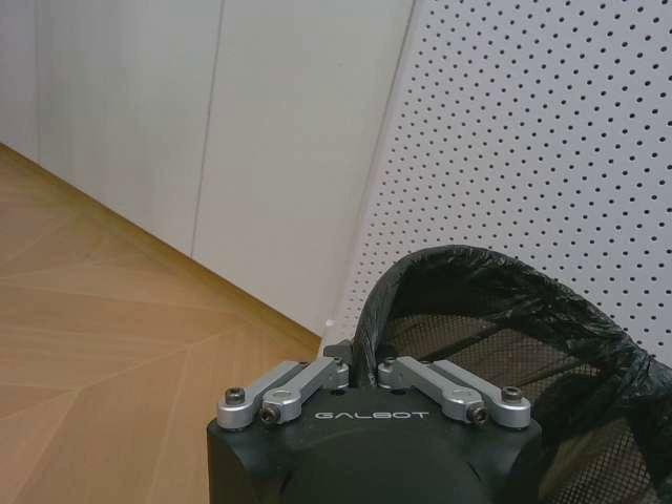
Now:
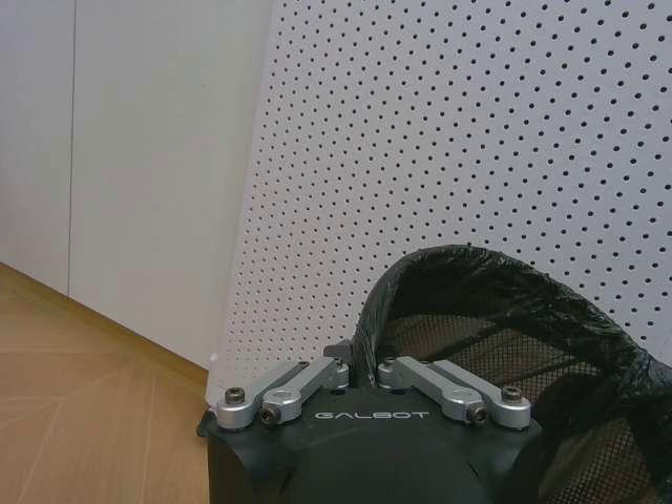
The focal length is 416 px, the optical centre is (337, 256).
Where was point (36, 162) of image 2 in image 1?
[174, 134]
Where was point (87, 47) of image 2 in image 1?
[232, 29]
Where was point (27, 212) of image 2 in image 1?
[161, 179]
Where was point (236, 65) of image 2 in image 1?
[379, 46]
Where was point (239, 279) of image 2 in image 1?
[365, 252]
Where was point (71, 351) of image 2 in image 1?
[193, 306]
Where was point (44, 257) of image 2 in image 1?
[173, 221]
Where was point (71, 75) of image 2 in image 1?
[215, 54]
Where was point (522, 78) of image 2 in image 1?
out of view
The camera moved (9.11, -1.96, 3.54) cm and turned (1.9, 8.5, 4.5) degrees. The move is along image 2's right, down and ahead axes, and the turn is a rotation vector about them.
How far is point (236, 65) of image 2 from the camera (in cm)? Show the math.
In image 1: (379, 46)
Lens distortion: small
With the camera's turn undone = (379, 46) rotated by (-1.9, -8.5, -4.5) degrees = (301, 63)
Parallax in x = 301 - 236 = 65 px
Pixels from centre = 301 - 337 = -36 px
Depth = (focal length · move right - pixels from centre · move ahead) / parallax = (416 · 9.11 - (-36) · 3.54) / 65 = (3789.76 - (-127.44)) / 65 = 3917.2 / 65 = 60.3 cm
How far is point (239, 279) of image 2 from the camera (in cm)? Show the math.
In image 1: (365, 252)
Lens distortion: small
With the camera's turn undone = (365, 252) rotated by (-1.9, -8.5, -4.5) degrees = (303, 266)
Parallax in x = 303 - 239 = 64 px
Pixels from centre = 303 - 337 = -34 px
Depth = (focal length · move right - pixels from centre · move ahead) / parallax = (416 · 9.11 - (-34) · 3.54) / 64 = (3789.76 - (-120.36)) / 64 = 3910.12 / 64 = 61.1 cm
